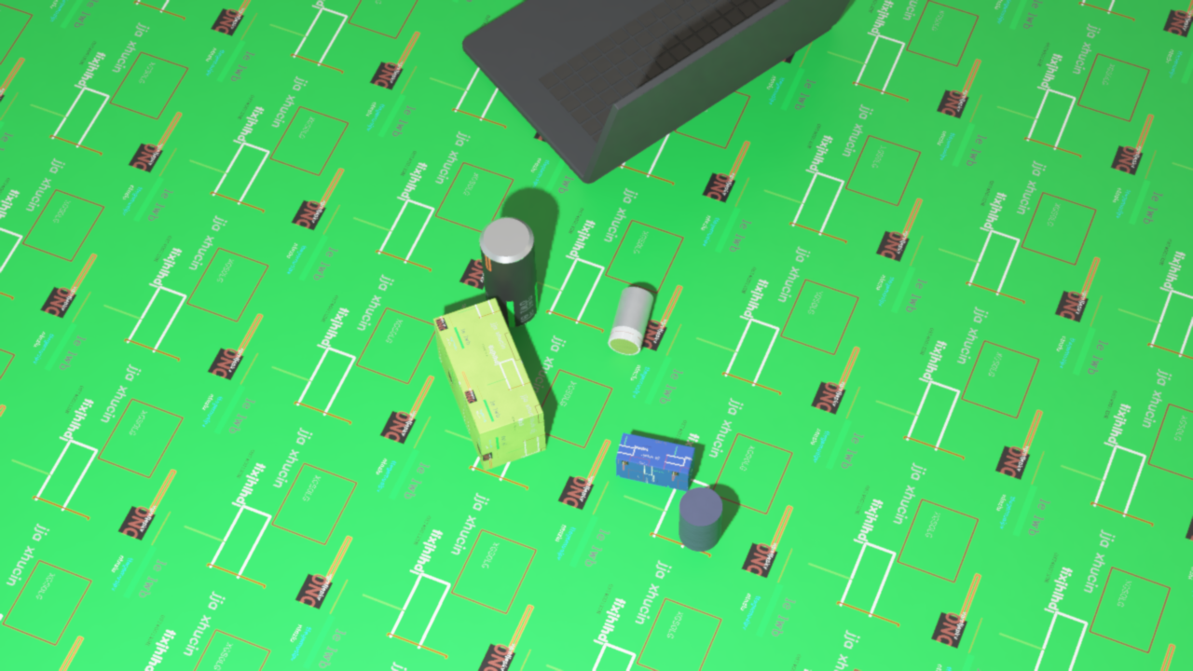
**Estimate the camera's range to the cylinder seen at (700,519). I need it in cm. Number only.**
243

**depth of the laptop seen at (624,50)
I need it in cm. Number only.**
276

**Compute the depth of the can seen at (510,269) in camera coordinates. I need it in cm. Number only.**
251

